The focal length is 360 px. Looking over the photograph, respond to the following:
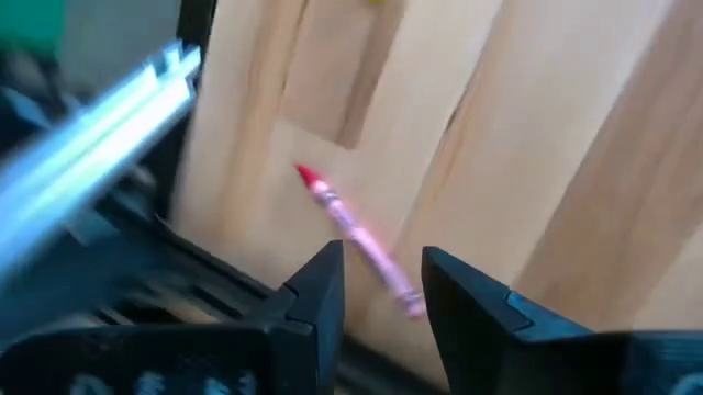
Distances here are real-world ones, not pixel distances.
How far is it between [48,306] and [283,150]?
0.12m

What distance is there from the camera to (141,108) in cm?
17.5

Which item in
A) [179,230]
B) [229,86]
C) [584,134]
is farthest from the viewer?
[179,230]

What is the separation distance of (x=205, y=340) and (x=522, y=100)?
5.52 inches

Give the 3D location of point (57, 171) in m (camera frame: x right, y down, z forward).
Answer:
(-0.130, -0.011, 0.151)

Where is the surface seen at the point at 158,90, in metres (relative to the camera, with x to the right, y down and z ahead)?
(-0.102, -0.055, 0.181)

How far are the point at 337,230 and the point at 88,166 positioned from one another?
0.12 m

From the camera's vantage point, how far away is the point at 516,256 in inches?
5.95

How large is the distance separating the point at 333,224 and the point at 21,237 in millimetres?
132

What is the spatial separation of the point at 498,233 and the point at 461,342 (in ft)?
0.28

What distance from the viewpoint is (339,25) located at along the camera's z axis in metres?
0.16

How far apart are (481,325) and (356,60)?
0.13m

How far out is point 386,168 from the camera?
16.4cm

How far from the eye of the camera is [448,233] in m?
0.16

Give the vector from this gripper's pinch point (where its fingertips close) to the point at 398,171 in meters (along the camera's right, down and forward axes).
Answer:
(0.008, -0.031, 0.053)

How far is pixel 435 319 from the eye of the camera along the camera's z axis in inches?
3.67

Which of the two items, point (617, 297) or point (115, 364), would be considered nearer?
point (115, 364)

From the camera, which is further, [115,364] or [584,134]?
[584,134]

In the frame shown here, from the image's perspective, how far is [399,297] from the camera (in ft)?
0.57

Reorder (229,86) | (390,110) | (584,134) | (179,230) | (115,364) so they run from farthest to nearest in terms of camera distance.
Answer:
(179,230) > (229,86) > (390,110) > (584,134) > (115,364)

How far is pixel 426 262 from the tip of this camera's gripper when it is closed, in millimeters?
12

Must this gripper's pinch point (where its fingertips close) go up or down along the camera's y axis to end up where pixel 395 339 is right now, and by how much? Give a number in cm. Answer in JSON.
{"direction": "down", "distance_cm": 5.3}

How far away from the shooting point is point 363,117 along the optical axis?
6.42 inches

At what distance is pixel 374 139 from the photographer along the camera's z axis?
0.16 meters

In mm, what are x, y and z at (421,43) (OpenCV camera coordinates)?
(26, -65, 148)

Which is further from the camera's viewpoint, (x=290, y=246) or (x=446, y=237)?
(x=290, y=246)

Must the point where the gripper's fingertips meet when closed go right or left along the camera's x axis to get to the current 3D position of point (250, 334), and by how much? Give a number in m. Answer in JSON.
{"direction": "left", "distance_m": 0.022}
